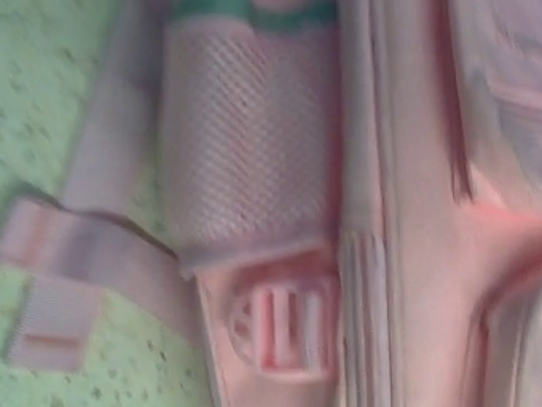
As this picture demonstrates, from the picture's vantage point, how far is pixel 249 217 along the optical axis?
0.199 m

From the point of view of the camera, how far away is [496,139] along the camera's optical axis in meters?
0.178

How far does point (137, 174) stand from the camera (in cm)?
25.6

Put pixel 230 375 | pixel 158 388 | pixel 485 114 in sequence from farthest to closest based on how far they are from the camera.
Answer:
1. pixel 158 388
2. pixel 230 375
3. pixel 485 114

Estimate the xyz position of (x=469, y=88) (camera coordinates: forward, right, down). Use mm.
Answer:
(176, 58, -34)

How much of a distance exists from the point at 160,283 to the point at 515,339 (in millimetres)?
142

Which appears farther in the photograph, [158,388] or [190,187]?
[158,388]

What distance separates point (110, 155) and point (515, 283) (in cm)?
15.9

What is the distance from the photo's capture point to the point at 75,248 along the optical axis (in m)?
0.245

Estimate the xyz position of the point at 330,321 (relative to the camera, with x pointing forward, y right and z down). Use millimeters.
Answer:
(190, 19, 36)

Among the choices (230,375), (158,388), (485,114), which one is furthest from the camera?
(158,388)

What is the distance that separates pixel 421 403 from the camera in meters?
0.186

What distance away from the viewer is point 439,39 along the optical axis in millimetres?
185

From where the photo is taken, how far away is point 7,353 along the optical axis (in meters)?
0.235

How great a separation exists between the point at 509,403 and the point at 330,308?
6.1cm

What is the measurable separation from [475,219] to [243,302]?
8.0cm

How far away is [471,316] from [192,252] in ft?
0.303

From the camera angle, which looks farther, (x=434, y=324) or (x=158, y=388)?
(x=158, y=388)

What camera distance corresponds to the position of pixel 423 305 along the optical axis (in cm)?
18.4

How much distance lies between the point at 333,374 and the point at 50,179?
0.128m

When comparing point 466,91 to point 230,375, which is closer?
point 466,91

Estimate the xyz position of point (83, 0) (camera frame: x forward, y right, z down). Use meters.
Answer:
(0.249, -0.070, -0.077)

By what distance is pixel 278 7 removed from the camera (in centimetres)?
20.9
